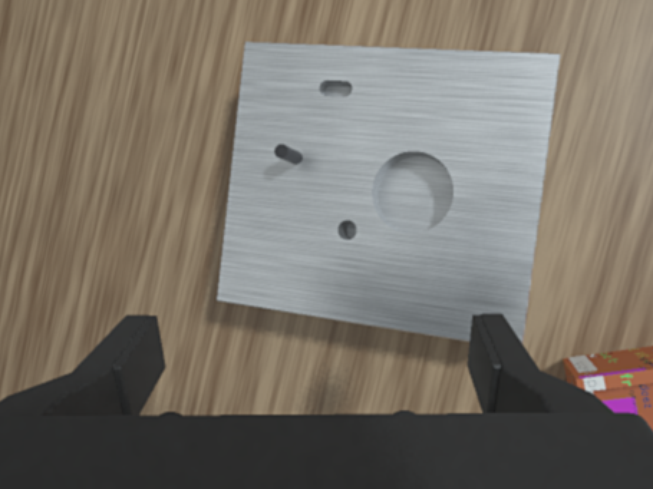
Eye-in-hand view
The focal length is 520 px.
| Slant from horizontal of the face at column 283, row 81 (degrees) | 0 |
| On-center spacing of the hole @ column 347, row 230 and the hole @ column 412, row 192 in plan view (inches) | 1 |
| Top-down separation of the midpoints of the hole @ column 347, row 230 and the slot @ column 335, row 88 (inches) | 2 |
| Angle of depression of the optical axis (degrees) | 73 |
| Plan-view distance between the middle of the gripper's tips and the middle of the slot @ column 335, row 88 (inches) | 3 |
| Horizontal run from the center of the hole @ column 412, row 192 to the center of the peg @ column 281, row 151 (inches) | 2 |
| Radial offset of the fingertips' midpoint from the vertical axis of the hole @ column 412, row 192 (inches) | 2 |
